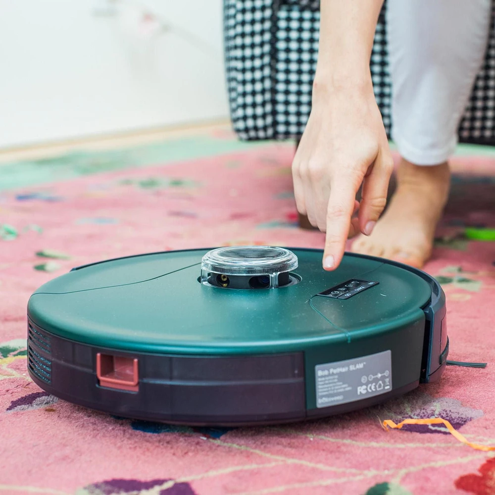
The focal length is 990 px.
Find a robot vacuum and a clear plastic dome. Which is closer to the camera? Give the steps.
Robot vacuum: at (235, 335), depth ≈ 75.8 cm
Clear plastic dome: at (249, 267), depth ≈ 86.0 cm
Depths: 75.8 < 86.0
Answer: robot vacuum
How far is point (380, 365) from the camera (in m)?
0.78
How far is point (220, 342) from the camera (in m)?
0.75
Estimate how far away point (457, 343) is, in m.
0.98
